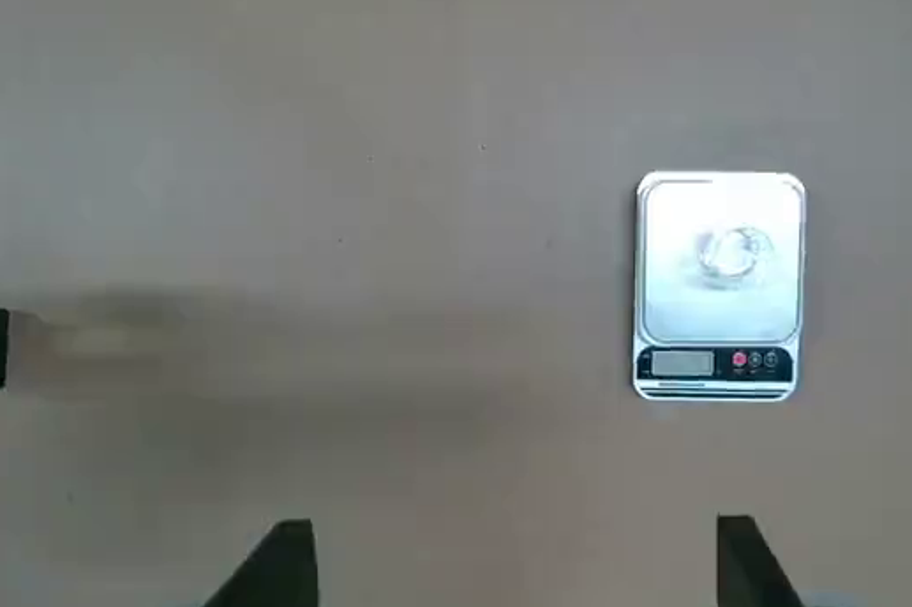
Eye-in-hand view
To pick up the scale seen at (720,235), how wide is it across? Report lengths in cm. around 14 centimetres
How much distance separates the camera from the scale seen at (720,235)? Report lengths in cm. around 59 centimetres
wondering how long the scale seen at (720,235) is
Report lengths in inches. around 8 inches
